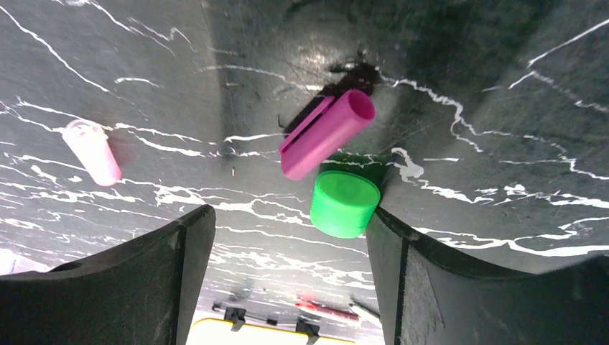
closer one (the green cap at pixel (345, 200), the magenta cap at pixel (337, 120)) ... magenta cap
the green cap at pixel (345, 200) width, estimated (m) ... 0.025
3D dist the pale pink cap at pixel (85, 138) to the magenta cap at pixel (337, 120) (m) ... 0.105
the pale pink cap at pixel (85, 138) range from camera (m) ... 0.125
